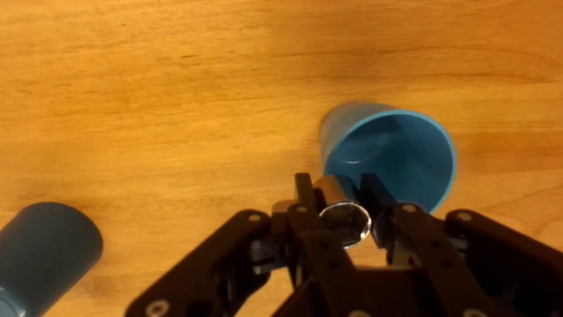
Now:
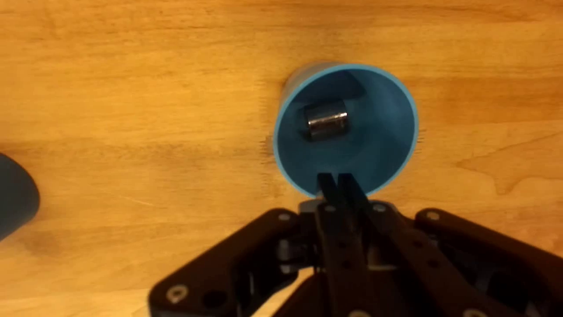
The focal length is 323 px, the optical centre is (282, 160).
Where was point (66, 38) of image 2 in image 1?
[138, 111]
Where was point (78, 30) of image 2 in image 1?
[148, 104]
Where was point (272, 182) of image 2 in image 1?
hidden
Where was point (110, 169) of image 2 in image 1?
[166, 220]
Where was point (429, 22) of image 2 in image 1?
[456, 87]
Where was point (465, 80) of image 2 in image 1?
[490, 135]
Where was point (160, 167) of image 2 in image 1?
[211, 217]
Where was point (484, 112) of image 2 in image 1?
[510, 162]
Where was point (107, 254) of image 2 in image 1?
hidden
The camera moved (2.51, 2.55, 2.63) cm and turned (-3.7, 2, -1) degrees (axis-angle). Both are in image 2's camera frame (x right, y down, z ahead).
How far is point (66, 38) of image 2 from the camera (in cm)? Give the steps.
In image 1: (138, 111)
Lens distortion: small
Corrected for the turn = (138, 111) rotated by (3.7, -2, 1) degrees = (123, 86)
Parallax in x = 123 − 66 = 57 px
Pixels from centre = 123 − 282 = -159 px
Depth = (focal length × move right − pixels from centre × move ahead) / parallax = (323 × 2.51 − (-159) × 2.63) / 57 = (810.73 − (-418.17)) / 57 = 1228.9 / 57 = 21.6 cm
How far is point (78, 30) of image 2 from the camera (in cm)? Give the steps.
In image 1: (148, 104)
Lens distortion: small
Corrected for the turn = (148, 104) rotated by (3.7, -2, 1) degrees = (134, 79)
Parallax in x = 134 − 78 = 56 px
Pixels from centre = 134 − 282 = -148 px
Depth = (focal length × move right − pixels from centre × move ahead) / parallax = (323 × 2.51 − (-148) × 2.63) / 56 = (810.73 − (-389.24)) / 56 = 1199.97 / 56 = 21.4 cm
